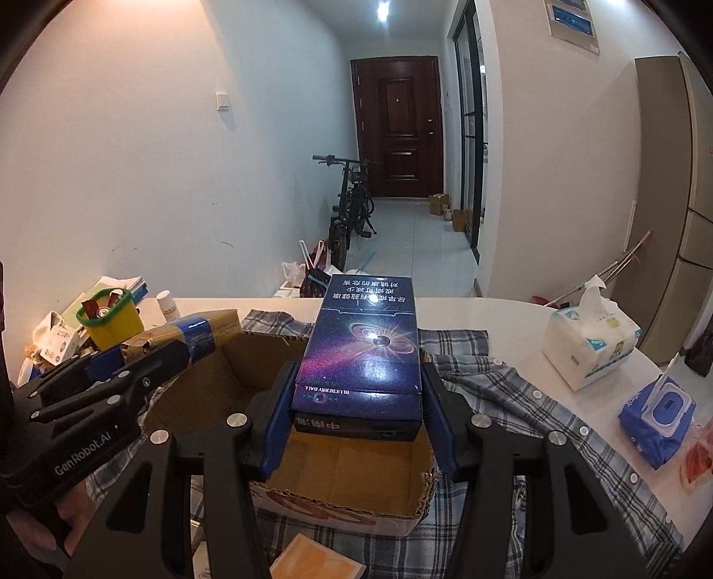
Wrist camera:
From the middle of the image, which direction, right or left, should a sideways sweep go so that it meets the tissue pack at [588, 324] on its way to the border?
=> right
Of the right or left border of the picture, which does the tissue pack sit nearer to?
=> right
